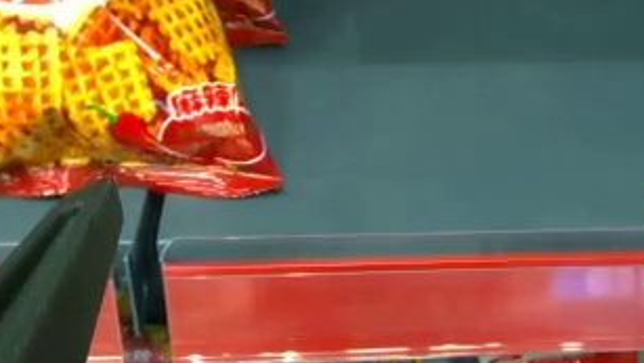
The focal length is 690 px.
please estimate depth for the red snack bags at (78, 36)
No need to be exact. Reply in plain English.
From the viewpoint of this photo, the red snack bags at (78, 36) are 25 cm away.
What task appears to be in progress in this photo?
Handling packaged goods on a shelf
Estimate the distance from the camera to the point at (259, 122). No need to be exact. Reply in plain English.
The depth of the point at (259, 122) is 31 cm.
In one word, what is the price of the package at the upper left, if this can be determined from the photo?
Indeterminable
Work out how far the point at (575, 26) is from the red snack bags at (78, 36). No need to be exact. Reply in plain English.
The actual distance between the point at (575, 26) and the red snack bags at (78, 36) is close to 26 cm.
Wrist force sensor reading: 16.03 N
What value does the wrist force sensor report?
16.03 N
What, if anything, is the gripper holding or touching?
The gripper is close to a brightly coloured package, but it is unclear whether it is holding or touching it.
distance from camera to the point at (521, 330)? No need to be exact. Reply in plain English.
The point at (521, 330) has a depth from the camera of 26 cm.
